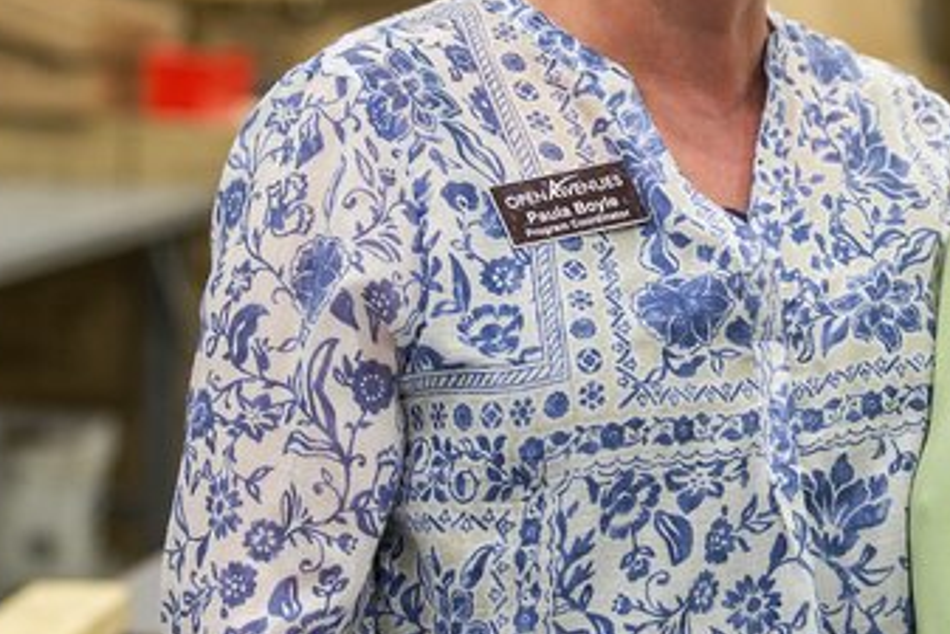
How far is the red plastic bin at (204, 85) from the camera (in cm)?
605.5
